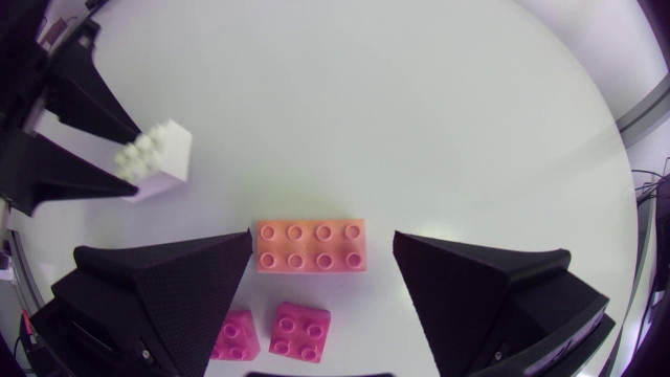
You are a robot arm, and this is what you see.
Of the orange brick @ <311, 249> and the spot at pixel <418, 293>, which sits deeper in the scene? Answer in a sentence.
The orange brick @ <311, 249> is more distant.
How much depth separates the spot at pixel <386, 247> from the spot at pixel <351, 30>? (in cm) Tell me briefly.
Just about 6.4 cm.
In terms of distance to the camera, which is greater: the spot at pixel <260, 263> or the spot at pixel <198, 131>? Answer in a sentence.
My answer is the spot at pixel <198, 131>.
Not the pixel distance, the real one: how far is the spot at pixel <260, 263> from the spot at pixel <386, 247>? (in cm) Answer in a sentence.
I get 8.0 cm.
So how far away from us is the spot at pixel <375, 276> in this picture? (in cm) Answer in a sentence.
It's about 14.1 cm away.
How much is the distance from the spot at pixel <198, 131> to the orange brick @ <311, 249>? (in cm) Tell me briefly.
Close to 13.3 cm.
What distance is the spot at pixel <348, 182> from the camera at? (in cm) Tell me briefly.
Somewhere near 16.0 cm.
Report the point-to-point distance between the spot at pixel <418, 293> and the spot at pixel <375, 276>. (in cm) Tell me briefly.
Looks like 6.0 cm.
